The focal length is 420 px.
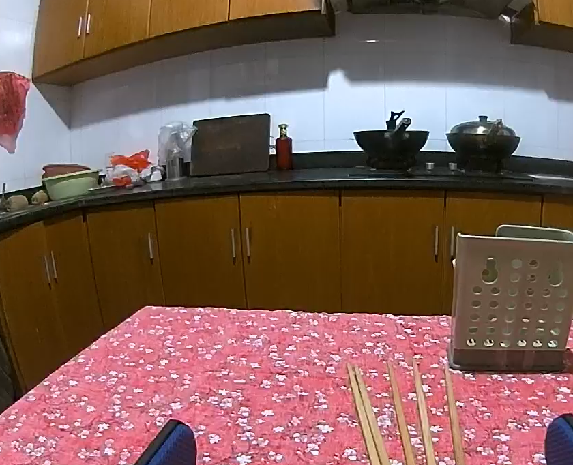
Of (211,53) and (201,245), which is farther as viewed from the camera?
(211,53)

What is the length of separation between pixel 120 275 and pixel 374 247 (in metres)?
1.09

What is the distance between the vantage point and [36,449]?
28.8 cm

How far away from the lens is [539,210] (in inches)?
53.09

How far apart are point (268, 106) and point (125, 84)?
2.962 ft

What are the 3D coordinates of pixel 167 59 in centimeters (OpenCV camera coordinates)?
(-69.2, -96.9, 215.4)

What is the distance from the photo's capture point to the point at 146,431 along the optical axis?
0.32 m

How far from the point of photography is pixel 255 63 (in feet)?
6.75

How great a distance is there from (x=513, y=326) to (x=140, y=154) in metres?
2.17

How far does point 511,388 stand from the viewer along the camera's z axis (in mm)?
337

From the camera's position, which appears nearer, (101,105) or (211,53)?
(211,53)

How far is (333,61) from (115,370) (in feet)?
6.17

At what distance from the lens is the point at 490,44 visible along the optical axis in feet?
5.86

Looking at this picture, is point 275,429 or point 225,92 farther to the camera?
point 225,92

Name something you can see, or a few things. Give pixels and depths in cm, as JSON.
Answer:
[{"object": "perforated utensil holder", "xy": [516, 301], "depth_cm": 35.8}]

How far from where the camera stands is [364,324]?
519 mm

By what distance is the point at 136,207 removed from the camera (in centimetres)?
168.3

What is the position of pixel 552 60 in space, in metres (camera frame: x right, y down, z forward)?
(1.284, -0.952, 1.715)
